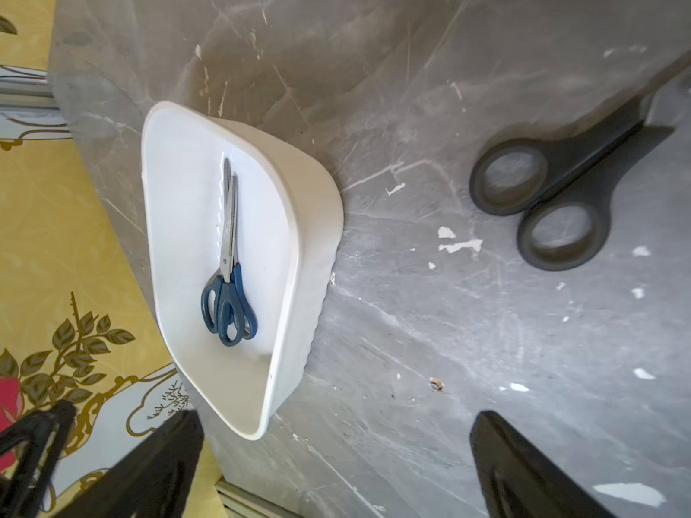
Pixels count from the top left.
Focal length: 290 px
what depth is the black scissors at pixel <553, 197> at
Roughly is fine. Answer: 14 centimeters
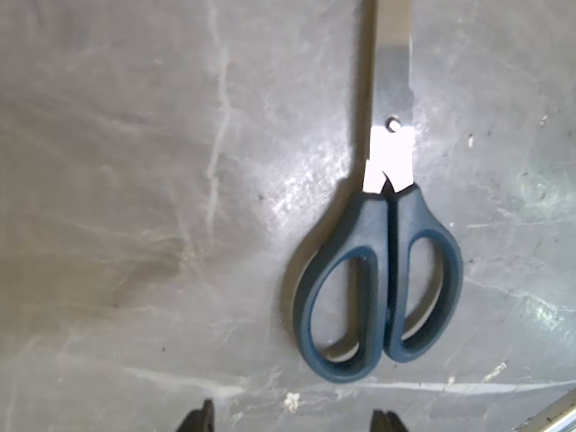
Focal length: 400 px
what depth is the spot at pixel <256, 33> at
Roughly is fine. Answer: 10 centimeters
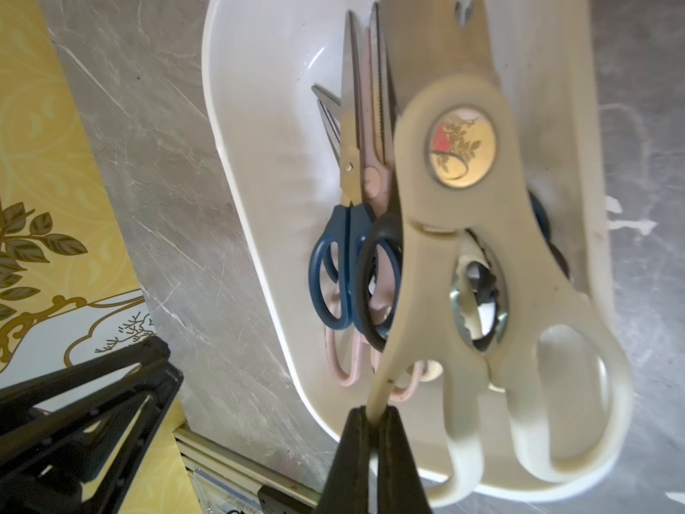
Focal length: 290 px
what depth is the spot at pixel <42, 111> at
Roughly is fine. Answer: 38 centimeters
